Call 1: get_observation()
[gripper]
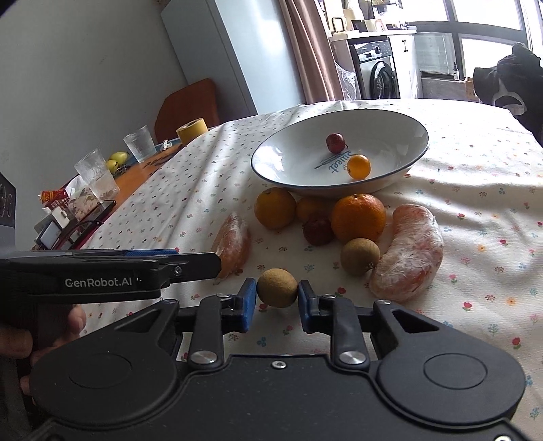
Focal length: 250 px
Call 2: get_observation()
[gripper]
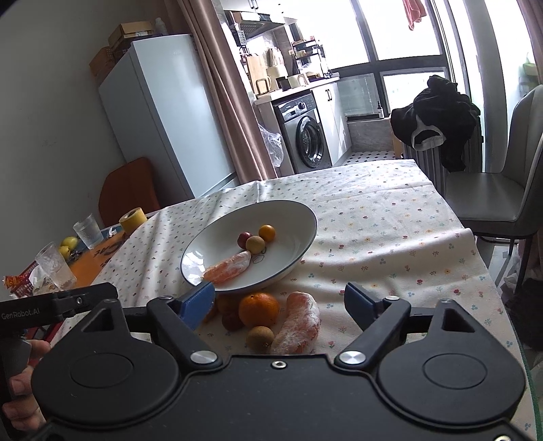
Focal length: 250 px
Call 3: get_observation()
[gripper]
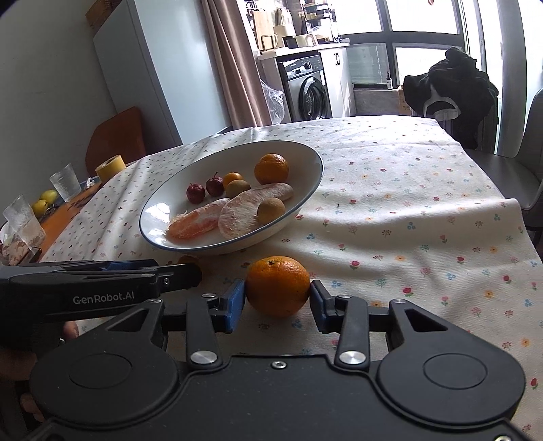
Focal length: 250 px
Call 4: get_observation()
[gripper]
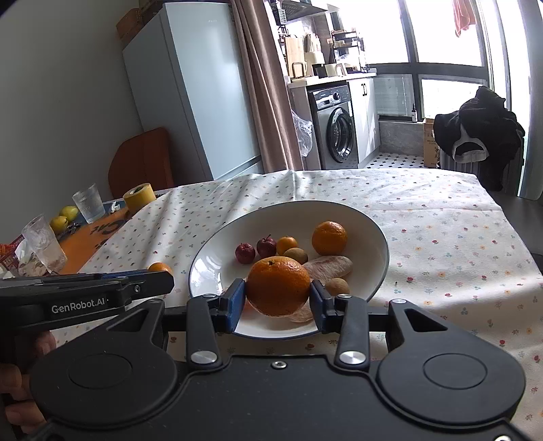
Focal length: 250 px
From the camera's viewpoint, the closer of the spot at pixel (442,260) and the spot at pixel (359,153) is the spot at pixel (442,260).
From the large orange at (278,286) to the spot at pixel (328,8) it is 255.9 cm.
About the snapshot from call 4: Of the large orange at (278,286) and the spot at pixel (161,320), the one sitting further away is the large orange at (278,286).
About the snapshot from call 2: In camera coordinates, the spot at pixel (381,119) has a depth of 237.4 cm.
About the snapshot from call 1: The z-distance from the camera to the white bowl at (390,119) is 28.6 cm.
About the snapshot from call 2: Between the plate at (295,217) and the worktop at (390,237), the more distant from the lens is the plate.
